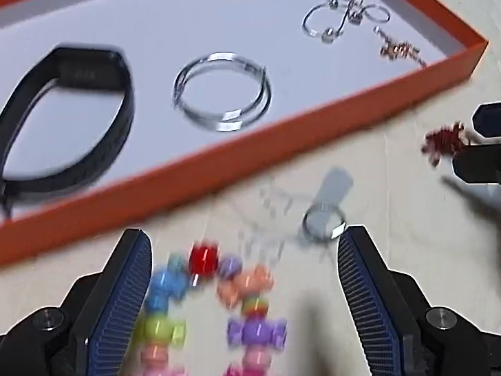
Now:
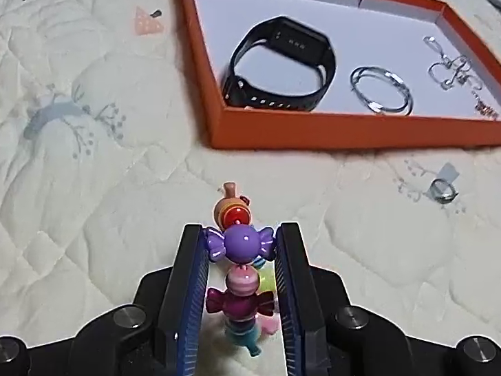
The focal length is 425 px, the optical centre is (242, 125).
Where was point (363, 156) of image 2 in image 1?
[195, 206]
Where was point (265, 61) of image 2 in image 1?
[50, 116]
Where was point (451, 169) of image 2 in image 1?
[340, 177]
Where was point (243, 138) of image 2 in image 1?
[6, 254]
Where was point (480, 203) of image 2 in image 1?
[397, 212]
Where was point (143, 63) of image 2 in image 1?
out of view
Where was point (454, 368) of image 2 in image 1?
on the gripper
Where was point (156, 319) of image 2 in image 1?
on the gripper
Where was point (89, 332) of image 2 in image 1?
on the gripper
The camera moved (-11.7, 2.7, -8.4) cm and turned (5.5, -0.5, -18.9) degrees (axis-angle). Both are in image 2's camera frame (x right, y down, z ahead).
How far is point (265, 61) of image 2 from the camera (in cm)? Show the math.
In image 1: (50, 116)
Lens distortion: too large to triangulate
Estimated depth ≈ 31.1 cm
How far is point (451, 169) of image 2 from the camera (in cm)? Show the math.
In image 1: (340, 177)
Lens distortion: too large to triangulate
Estimated depth ≈ 28.5 cm
